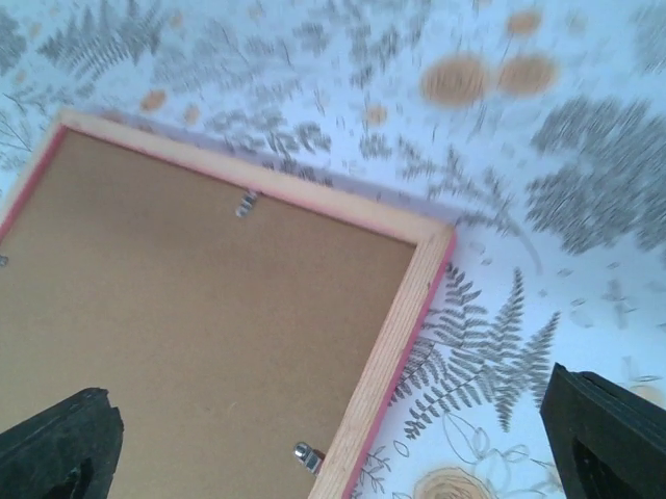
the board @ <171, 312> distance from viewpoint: 27.1 cm
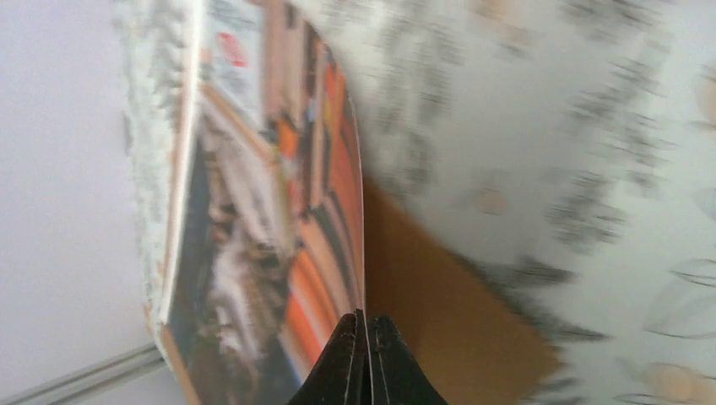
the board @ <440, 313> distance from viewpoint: 14.4 cm
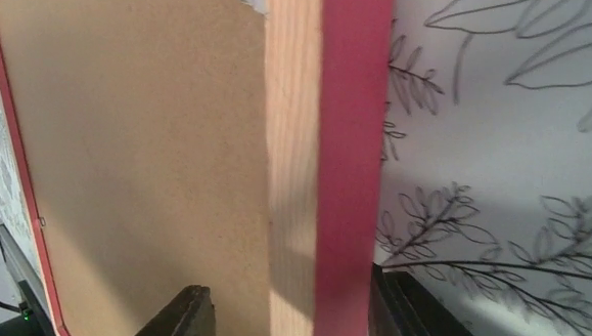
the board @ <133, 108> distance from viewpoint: 15.7 cm
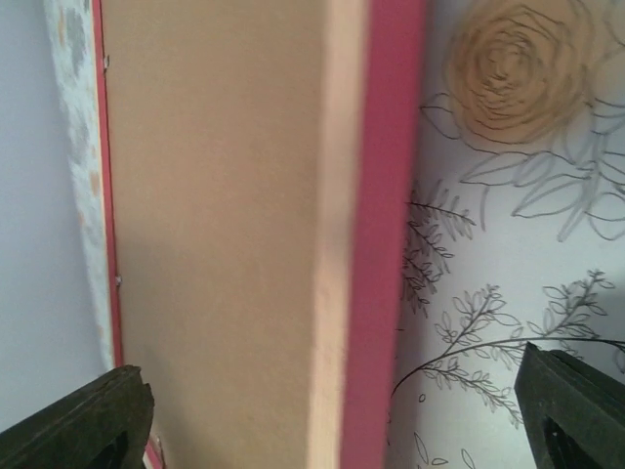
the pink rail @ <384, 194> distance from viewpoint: 12.0 cm
